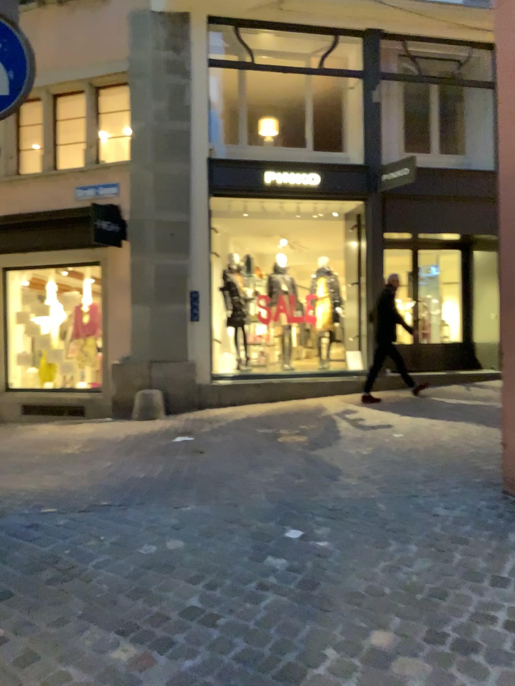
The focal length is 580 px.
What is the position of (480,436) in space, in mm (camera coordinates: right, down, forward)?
(1725, 782, 4461)

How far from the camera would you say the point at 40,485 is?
4.15 meters

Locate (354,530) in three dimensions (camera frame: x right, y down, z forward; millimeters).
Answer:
(500, 999, 2961)

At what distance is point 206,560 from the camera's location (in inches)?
105

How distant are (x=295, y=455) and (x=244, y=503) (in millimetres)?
1219

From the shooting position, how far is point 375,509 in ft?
10.8

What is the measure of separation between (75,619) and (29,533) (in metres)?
1.04

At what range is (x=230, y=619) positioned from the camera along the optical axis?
2174 millimetres

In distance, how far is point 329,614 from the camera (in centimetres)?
216

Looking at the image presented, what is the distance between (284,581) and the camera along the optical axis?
2.42 m

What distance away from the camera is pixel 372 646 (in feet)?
6.41

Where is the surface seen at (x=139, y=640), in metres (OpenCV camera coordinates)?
(-0.42, 1.11, 2.10)

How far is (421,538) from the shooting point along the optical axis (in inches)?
111

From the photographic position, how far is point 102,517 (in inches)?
132

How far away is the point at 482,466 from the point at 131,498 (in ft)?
7.58
